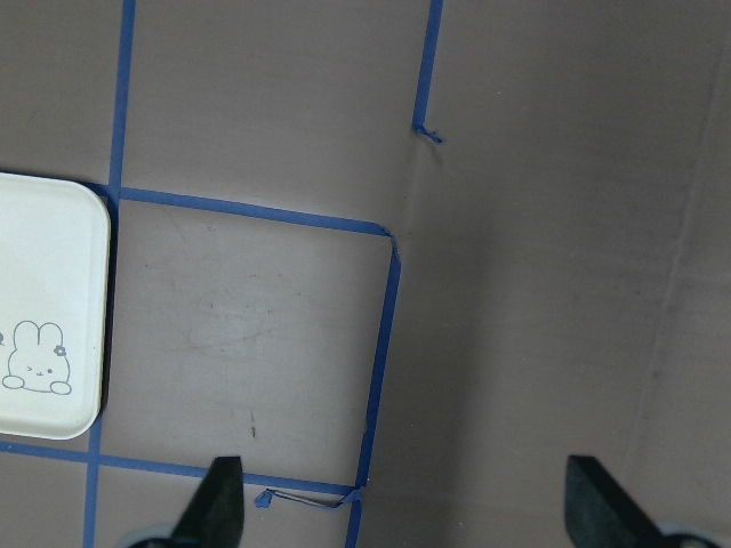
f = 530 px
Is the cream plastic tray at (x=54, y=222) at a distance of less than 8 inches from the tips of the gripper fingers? no
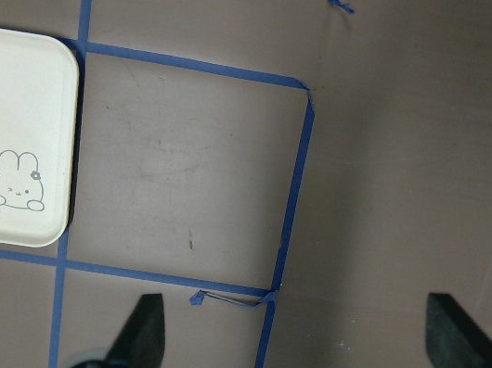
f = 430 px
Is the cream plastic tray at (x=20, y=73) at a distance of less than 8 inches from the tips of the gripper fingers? no
